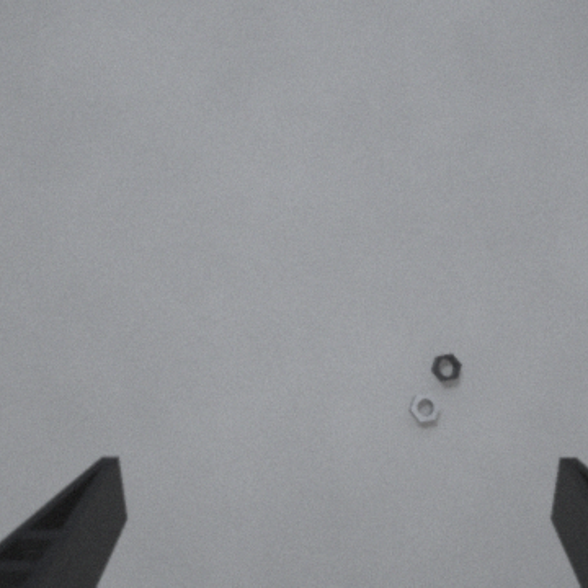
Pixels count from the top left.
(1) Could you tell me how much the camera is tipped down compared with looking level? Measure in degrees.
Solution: 78 degrees
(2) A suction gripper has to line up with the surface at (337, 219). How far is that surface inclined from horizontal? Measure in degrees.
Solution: 0 degrees
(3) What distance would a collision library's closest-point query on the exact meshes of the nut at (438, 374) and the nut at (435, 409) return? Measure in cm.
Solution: 0.7 centimeters
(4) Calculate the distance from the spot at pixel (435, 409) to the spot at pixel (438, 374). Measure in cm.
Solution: 1.3 centimeters
